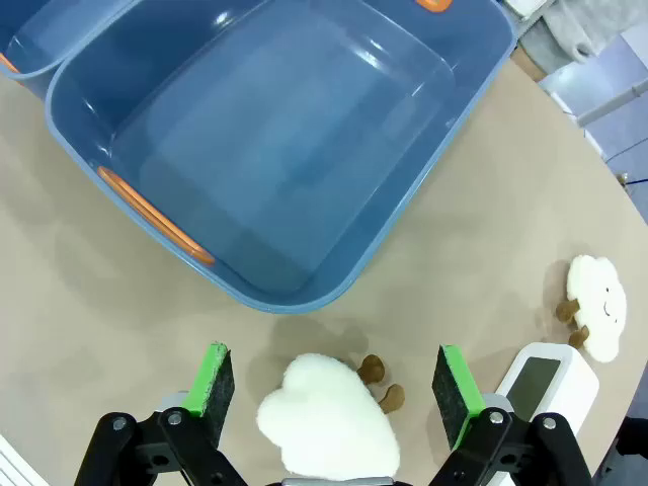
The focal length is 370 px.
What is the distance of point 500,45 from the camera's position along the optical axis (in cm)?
21.4

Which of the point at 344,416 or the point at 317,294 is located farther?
the point at 344,416

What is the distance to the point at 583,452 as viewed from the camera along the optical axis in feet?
0.902

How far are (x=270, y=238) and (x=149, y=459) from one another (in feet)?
0.571

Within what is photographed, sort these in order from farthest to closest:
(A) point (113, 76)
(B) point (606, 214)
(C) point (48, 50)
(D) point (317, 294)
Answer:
(B) point (606, 214) → (C) point (48, 50) → (A) point (113, 76) → (D) point (317, 294)

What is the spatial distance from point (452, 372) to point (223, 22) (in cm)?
29.2

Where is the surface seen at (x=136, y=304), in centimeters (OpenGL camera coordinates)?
(-13.1, -3.8, -23.0)

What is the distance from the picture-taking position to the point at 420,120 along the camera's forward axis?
27.7 cm

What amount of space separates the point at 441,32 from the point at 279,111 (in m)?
0.159

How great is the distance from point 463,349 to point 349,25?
11.31 inches

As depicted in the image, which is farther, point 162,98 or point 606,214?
point 606,214

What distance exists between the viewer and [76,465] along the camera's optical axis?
0.201 meters

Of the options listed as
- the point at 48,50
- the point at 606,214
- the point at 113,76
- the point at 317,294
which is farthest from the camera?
the point at 606,214

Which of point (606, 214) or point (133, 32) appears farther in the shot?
point (606, 214)

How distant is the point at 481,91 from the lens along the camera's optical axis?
0.186 m

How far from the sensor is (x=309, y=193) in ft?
0.839

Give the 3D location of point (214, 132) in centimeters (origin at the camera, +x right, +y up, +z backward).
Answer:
(-8.1, 8.6, -25.0)

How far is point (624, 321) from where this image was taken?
0.271 m

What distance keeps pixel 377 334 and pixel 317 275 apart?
0.066m

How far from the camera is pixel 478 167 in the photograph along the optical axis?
0.938 ft

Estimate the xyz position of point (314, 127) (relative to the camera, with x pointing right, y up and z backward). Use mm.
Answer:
(-8, 91, -263)

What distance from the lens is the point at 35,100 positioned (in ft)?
0.761

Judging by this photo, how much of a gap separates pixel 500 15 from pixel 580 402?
0.298 m
